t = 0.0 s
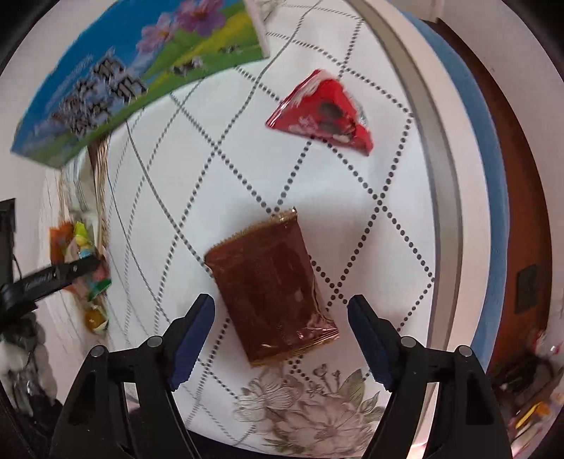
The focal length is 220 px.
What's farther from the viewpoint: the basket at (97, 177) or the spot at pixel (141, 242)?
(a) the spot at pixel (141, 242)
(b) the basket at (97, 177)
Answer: b
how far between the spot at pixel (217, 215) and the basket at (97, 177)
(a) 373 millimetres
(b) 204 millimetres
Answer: b
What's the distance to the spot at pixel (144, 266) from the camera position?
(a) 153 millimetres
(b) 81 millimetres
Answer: a
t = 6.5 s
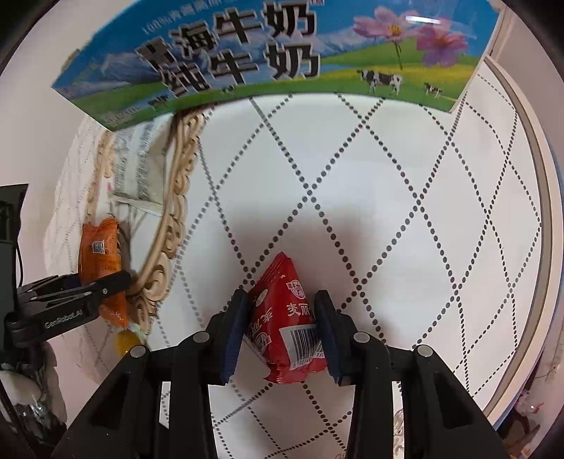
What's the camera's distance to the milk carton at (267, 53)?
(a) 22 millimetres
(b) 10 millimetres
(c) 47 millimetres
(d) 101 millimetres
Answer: d
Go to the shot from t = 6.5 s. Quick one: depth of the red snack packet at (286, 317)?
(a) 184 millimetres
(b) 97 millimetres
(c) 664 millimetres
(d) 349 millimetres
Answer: b
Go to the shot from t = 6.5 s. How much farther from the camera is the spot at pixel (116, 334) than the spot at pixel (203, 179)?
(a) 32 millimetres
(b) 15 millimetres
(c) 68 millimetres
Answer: a
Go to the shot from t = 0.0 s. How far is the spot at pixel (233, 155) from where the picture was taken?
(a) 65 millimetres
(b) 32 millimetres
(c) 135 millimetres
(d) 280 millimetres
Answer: c
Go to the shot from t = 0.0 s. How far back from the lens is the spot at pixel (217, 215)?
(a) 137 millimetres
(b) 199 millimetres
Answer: a
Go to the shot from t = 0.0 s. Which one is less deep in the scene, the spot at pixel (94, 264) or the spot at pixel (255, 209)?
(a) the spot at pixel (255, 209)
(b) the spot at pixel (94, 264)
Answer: a
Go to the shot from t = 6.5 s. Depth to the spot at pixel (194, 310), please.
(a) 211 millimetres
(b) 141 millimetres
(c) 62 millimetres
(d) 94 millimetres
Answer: b
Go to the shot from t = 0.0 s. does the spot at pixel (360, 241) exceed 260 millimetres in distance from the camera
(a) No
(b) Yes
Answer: a
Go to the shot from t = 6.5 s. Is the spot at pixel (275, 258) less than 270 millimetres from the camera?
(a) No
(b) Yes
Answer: b
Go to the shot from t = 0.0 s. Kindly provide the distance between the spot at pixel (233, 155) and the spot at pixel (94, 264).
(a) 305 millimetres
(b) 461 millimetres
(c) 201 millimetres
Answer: c
